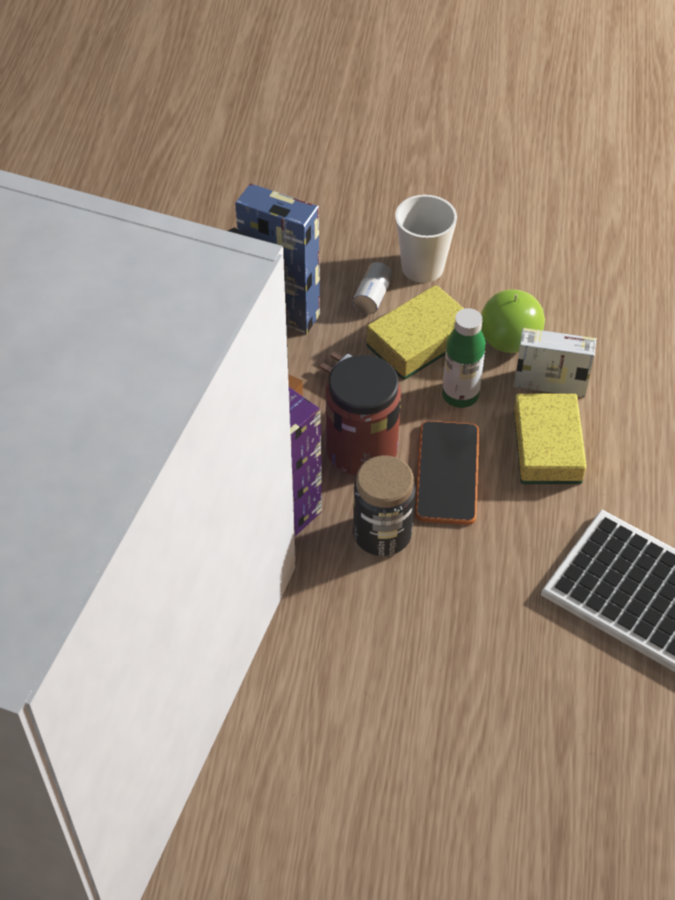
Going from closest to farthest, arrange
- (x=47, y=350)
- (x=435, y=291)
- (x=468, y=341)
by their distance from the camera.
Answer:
(x=47, y=350), (x=468, y=341), (x=435, y=291)

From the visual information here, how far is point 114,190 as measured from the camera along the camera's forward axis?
1.928m

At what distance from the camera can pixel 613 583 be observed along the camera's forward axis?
5.022 ft

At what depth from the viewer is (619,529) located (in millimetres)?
1573

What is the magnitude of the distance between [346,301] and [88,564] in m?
0.871

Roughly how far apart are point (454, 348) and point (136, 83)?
2.421 feet

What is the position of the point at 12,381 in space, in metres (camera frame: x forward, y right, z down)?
(1.098, -0.250, -0.052)

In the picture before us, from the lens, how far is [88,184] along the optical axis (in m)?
1.935

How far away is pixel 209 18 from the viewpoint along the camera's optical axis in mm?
2159

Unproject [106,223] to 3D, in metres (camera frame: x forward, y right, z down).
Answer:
(1.204, -0.194, -0.191)

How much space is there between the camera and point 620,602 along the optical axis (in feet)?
4.974

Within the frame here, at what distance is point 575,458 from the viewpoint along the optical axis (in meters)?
1.611

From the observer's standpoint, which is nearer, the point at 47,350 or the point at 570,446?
the point at 47,350

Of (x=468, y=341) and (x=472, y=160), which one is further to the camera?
(x=472, y=160)

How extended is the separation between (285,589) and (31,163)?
2.539 feet

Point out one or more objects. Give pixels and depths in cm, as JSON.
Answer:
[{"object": "box", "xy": [555, 362], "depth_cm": 167.0}, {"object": "jar", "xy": [361, 411], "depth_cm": 154.3}]

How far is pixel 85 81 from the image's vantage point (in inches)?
81.39

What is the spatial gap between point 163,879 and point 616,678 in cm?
50.1
